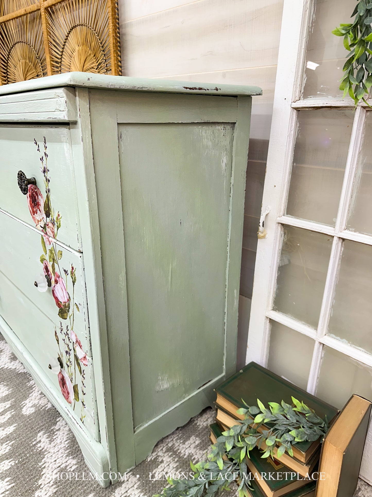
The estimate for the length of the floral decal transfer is 21.3in.
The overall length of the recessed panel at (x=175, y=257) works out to 21.3in.
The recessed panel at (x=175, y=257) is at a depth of 34.8in.
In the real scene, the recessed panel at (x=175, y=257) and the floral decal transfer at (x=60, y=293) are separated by 9.0in, point to point.
